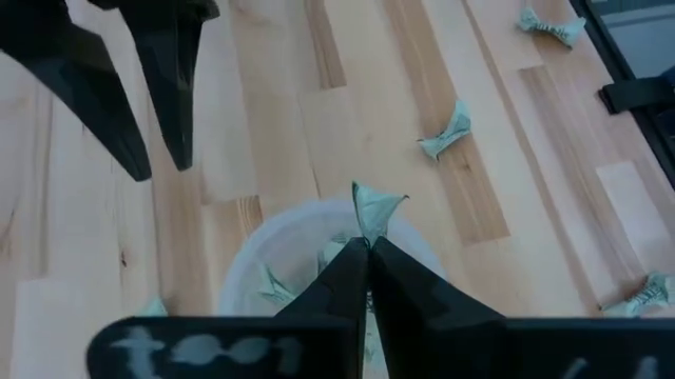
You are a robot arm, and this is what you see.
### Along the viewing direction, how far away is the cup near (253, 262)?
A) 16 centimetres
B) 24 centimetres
A)

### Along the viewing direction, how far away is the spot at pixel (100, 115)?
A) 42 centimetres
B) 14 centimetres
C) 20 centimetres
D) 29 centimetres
B)

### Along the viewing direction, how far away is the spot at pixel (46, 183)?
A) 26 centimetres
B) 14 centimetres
A)

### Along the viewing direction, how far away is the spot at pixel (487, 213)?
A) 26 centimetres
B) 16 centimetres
A)

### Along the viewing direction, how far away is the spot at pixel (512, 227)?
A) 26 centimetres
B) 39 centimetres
A)

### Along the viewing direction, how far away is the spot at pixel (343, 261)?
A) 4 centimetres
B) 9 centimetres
B)

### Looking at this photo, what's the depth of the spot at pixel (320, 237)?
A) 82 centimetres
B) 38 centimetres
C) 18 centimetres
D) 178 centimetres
C)

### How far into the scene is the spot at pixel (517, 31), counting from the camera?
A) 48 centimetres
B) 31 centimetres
B)

